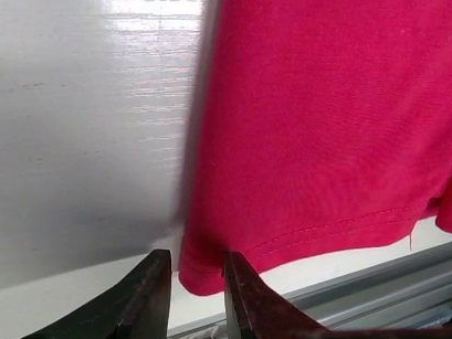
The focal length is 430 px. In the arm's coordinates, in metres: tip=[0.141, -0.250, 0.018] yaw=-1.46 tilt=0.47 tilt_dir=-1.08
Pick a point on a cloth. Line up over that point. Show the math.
Cloth: pixel (385, 88)
Spot straight below the gripper: (191, 251)
Error right in the picture ≈ 0.071 m
Error up in the picture ≈ 0.047 m
Picture right, in the arm's axes = (cos(yaw), sin(yaw)) = (cos(-1.46), sin(-1.46)) = (0.111, -0.994)
Picture up, in the arm's axes = (-sin(yaw), cos(yaw)) = (0.994, 0.111)
Move = error right × picture right + error up × picture up = 0.071 × (0.111, -0.994) + 0.047 × (0.994, 0.111) = (0.055, -0.065) m
Goal = tip + move = (0.141, -0.250) + (0.055, -0.065) = (0.196, -0.315) m
Distance to move = √(0.055² + (-0.065)²) = 0.085 m
Lined up already (within 0.02 m)? 0.085 ≥ 0.02, so no
